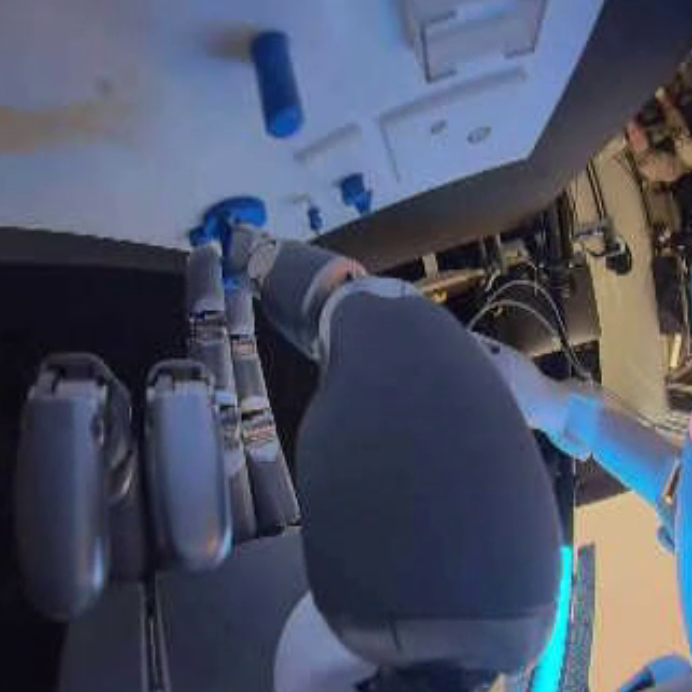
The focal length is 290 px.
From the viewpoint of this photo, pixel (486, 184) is 36.0 cm away.
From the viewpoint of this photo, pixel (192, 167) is 16.7 cm away.
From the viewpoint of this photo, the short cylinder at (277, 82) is 9.5 cm away.
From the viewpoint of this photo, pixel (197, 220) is 23.6 cm away.
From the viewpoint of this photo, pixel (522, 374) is 41.8 cm away.
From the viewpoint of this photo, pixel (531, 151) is 28.7 cm away.
